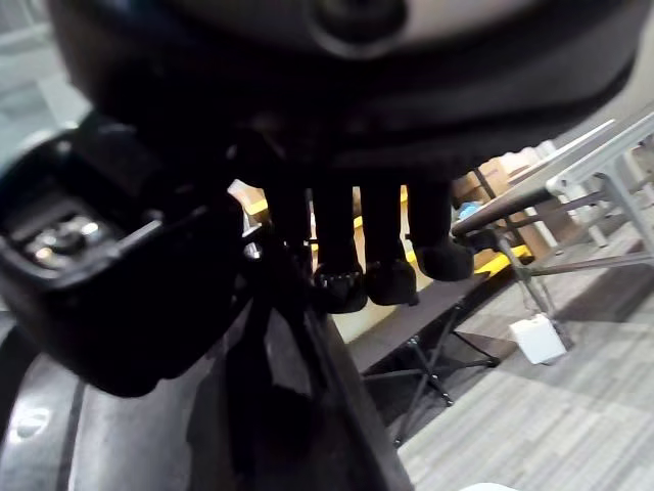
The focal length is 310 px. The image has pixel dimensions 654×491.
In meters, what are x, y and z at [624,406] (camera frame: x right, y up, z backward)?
(0.848, -0.440, -0.880)

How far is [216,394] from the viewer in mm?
73

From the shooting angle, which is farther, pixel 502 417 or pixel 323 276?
pixel 502 417

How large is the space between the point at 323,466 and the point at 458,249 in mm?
81

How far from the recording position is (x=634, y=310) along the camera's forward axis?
4.053ft

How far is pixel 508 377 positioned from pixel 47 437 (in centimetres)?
154.1

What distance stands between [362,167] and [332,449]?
0.059m

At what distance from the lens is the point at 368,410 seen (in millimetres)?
71

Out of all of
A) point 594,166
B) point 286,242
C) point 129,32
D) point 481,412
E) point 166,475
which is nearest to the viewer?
point 129,32

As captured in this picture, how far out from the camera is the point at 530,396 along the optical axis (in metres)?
1.136

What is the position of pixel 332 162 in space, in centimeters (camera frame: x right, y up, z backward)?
(0.0, 1.8, -6.1)

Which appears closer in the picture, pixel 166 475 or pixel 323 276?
pixel 166 475

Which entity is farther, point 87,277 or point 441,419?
point 441,419

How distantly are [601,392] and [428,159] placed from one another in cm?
131.8

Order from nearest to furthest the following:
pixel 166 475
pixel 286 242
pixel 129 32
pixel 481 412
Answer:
pixel 129 32 < pixel 166 475 < pixel 286 242 < pixel 481 412

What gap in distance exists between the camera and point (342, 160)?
60 millimetres

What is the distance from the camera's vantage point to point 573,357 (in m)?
1.197

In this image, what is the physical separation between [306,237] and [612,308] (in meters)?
1.754

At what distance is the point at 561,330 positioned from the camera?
54.93 inches

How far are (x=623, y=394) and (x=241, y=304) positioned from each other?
129.9cm

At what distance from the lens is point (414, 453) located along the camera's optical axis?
119.2 cm

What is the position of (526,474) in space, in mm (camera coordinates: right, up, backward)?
(548, -619, -868)

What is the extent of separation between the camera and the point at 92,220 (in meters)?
0.055
